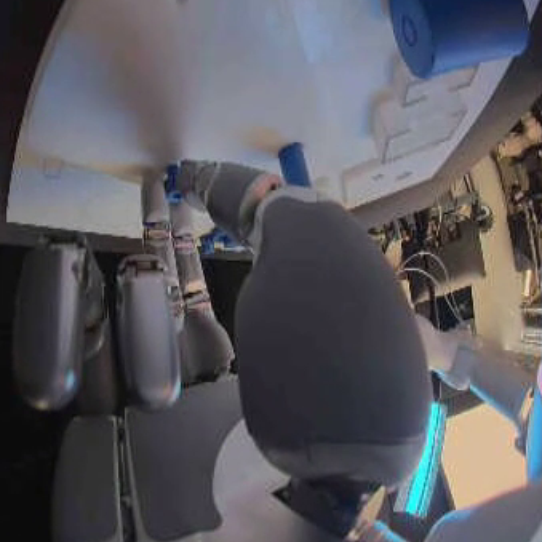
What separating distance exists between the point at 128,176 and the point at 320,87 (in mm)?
123

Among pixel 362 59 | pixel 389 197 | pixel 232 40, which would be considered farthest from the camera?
pixel 389 197

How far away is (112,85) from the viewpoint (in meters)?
0.056

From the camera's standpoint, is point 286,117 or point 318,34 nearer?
point 318,34

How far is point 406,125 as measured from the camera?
0.119 metres

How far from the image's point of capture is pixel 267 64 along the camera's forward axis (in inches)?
3.02

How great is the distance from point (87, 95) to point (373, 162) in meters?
0.230

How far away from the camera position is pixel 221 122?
0.100 meters

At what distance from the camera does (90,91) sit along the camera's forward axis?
5.2 cm

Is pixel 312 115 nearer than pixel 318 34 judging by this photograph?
No

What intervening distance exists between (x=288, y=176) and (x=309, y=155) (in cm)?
4.9

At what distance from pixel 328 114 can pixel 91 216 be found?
196 mm

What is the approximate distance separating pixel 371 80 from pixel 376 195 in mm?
244

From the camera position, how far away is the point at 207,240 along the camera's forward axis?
273 mm

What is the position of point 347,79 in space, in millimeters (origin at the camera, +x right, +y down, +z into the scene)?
(45, -81, 96)

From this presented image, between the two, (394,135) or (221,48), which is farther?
(394,135)

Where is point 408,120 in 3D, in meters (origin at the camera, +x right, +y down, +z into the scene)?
(0.096, -0.077, 0.116)

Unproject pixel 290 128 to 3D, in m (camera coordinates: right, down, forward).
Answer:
(0.014, -0.071, 0.124)

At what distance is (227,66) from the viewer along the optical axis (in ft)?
0.235

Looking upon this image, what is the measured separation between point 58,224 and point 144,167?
0.115 m

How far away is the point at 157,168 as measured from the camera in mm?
114

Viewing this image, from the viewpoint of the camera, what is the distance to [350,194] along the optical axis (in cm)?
26.6

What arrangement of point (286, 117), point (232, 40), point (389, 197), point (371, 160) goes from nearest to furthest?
1. point (232, 40)
2. point (286, 117)
3. point (371, 160)
4. point (389, 197)
